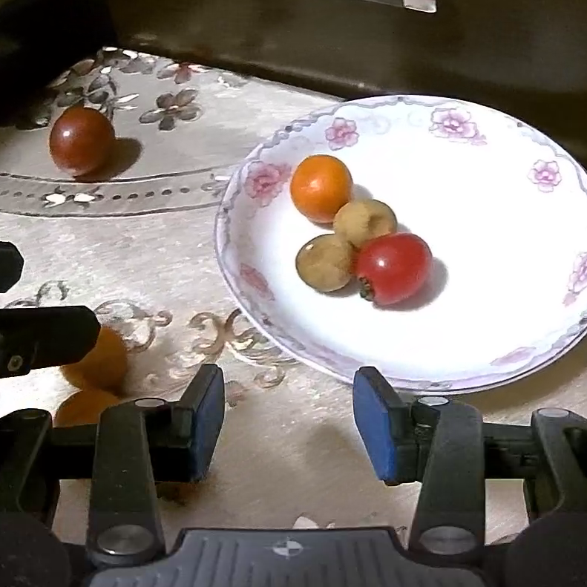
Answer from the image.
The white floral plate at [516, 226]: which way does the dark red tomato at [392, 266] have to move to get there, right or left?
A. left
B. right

B

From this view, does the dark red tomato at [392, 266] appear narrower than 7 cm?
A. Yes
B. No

A

